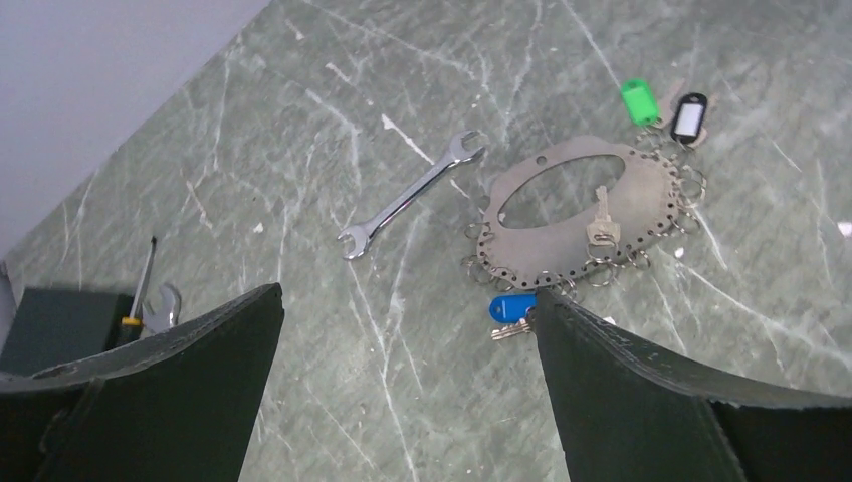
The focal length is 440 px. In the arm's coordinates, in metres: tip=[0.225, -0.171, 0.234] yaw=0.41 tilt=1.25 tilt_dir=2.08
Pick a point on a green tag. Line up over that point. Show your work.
Green tag: at (637, 95)
Where the gripper would land: (496, 356)
Gap right in the picture ~ 0.133 m
Gap up in the picture ~ 0.217 m
Picture right, in the arm's axes = (cos(yaw), sin(yaw)) = (cos(0.41), sin(0.41)) = (0.917, 0.399)
Picture up, in the arm's axes = (-sin(yaw), cos(yaw)) = (-0.399, 0.917)
Move = gap right * picture right + gap up * picture up = 0.133 * (0.917, 0.399) + 0.217 * (-0.399, 0.917) = (0.035, 0.252) m
Goal = tip + move = (0.225, -0.171) + (0.035, 0.252) = (0.260, 0.081) m
Length of the move = sqrt(0.035**2 + 0.252**2) = 0.254 m
Lined up to begin with (within 0.02 m)? 0.254 >= 0.02, so no
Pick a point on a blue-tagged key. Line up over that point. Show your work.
Blue-tagged key: at (509, 305)
Where the gripper would land: (496, 356)
Gap right in the picture ~ 0.014 m
Gap up in the picture ~ 0.040 m
Picture right, in the arm's axes = (cos(yaw), sin(yaw)) = (cos(0.41), sin(0.41)) = (0.917, 0.399)
Picture up, in the arm's axes = (-sin(yaw), cos(yaw)) = (-0.399, 0.917)
Move = gap right * picture right + gap up * picture up = 0.014 * (0.917, 0.399) + 0.040 * (-0.399, 0.917) = (-0.003, 0.042) m
Goal = tip + move = (0.225, -0.171) + (-0.003, 0.042) = (0.222, -0.129) m
Length of the move = sqrt((-0.003)**2 + 0.042**2) = 0.042 m
Lined up to begin with (within 0.02 m)? 0.042 >= 0.02, so no
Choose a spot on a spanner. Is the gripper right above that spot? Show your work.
Spanner: at (362, 231)
Where the gripper would land: (496, 356)
Gap right in the picture ~ -0.123 m
Gap up in the picture ~ 0.118 m
Picture right, in the arm's axes = (cos(yaw), sin(yaw)) = (cos(0.41), sin(0.41)) = (0.917, 0.399)
Picture up, in the arm's axes = (-sin(yaw), cos(yaw)) = (-0.399, 0.917)
Move = gap right * picture right + gap up * picture up = -0.123 * (0.917, 0.399) + 0.118 * (-0.399, 0.917) = (-0.160, 0.059) m
Goal = tip + move = (0.225, -0.171) + (-0.160, 0.059) = (0.065, -0.112) m
Length of the move = sqrt((-0.160)**2 + 0.059**2) = 0.171 m
Lined up (within 0.02 m)? 0.171 >= 0.02, so no
